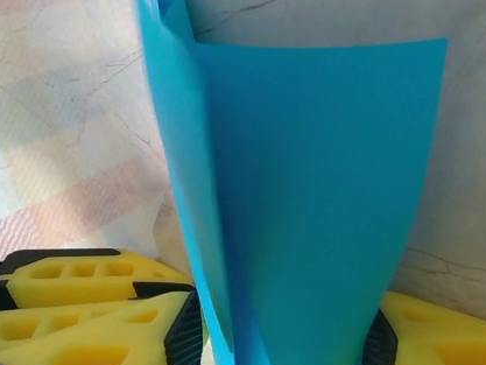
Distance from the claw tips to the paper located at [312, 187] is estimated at 3 centimetres.
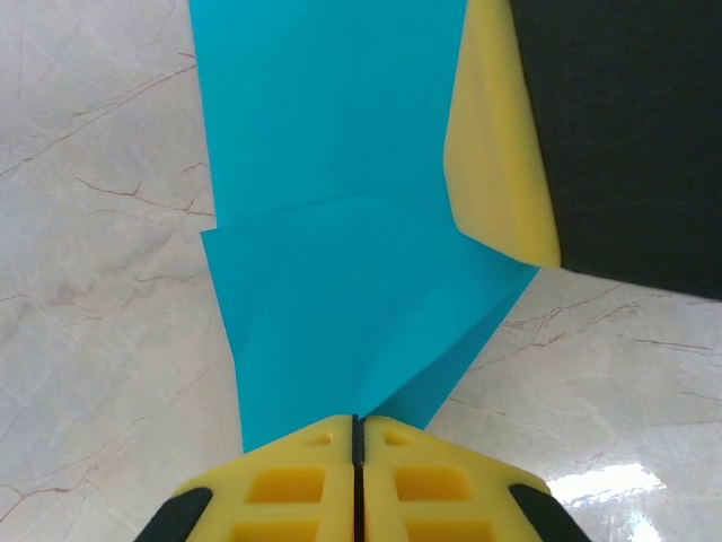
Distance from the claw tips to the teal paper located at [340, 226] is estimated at 5 centimetres.
